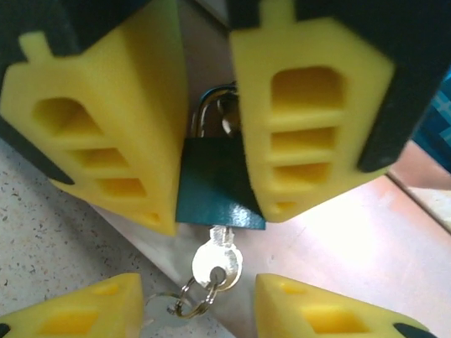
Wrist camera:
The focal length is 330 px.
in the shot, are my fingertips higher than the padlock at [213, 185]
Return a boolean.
false
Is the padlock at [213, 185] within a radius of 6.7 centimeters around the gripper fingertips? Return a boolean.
true
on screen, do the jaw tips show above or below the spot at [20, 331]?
above
